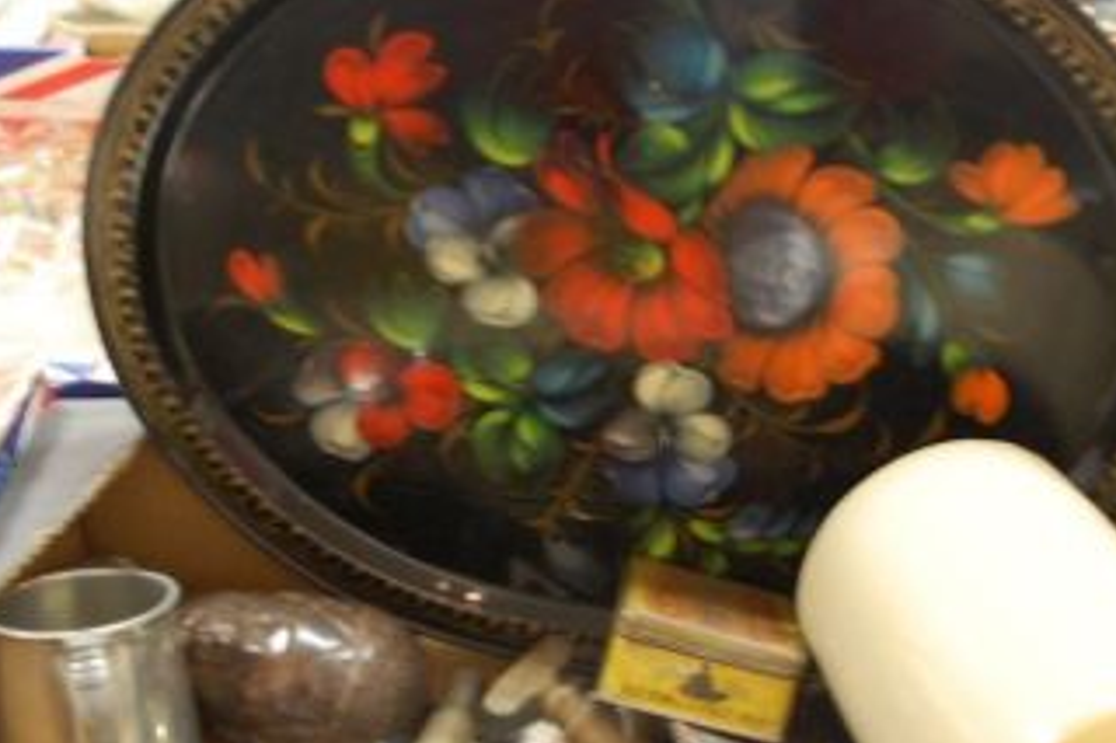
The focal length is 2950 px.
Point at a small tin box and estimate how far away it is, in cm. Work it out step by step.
Pixel: (702, 650)
Edges: (615, 619), (796, 688)
Size in pixels = sqrt((796 - 615)^2 + (688 - 619)^2) = 194 px
Actual size ≈ 8.3 cm
Distance = focal length * actual size / size in pixels = 2950 * 8.3 / 194 = 126.2 cm
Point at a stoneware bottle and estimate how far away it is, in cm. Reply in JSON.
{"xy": [1051, 713], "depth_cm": 106.5}
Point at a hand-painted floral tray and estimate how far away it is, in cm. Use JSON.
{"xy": [622, 224], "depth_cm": 122.9}
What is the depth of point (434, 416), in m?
1.28
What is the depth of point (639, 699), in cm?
126.1
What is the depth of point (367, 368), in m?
1.27
